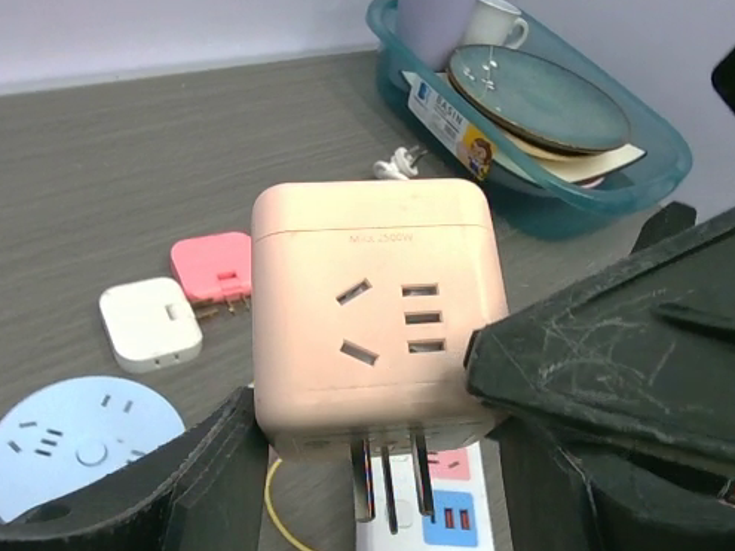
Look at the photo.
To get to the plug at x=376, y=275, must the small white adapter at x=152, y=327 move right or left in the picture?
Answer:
right
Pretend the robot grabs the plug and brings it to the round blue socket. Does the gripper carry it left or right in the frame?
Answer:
left
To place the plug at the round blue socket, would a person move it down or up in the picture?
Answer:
down
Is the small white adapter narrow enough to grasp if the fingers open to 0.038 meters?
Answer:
no
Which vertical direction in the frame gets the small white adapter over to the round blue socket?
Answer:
down
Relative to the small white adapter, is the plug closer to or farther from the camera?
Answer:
closer
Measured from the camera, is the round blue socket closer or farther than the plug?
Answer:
farther
